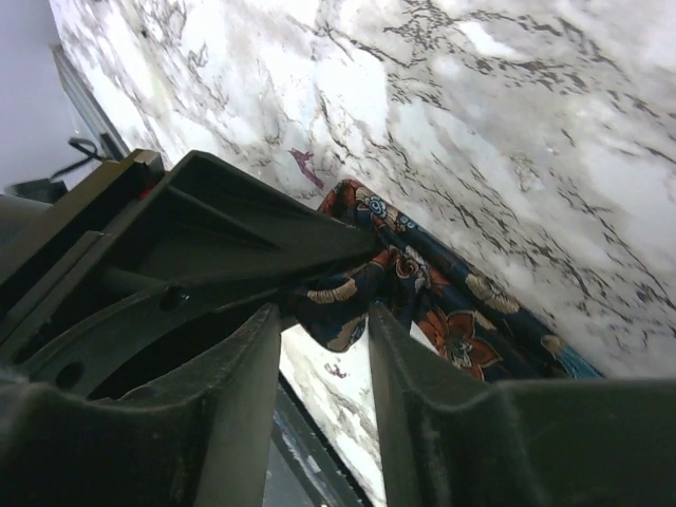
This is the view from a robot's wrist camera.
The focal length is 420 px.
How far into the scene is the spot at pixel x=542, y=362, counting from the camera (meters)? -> 0.131 meters
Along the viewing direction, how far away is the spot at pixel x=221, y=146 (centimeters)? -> 26.9 centimeters
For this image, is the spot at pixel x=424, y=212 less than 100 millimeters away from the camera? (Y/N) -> N
